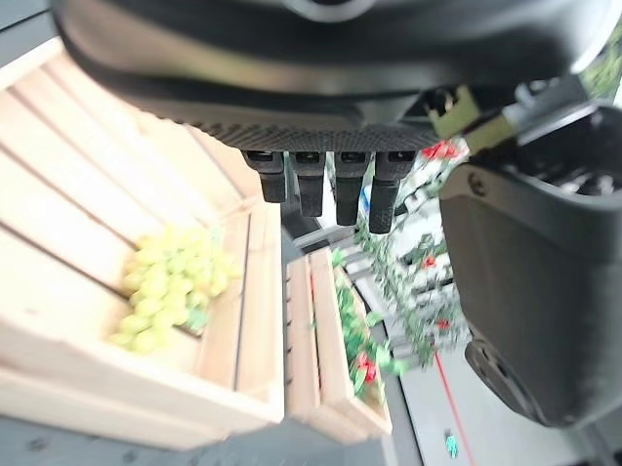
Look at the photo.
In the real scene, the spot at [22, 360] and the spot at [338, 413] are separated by 52.7 cm, point to point.
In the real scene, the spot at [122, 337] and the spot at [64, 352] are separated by 13.1 cm, point to point.
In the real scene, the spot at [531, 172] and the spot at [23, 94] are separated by 45.6 cm, point to point.
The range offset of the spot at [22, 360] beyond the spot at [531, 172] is 13.4 cm.
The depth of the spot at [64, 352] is 19.0 cm.
